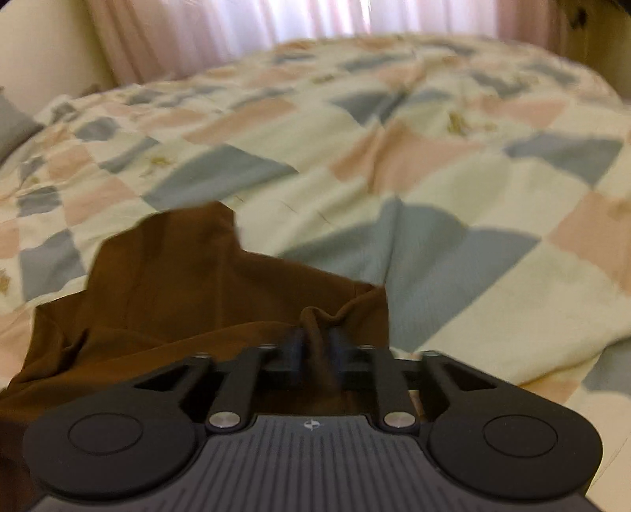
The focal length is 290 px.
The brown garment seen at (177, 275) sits 201 millimeters from the camera.
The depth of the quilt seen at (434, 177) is 246 millimeters.
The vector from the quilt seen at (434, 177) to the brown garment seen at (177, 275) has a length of 233 millimeters.
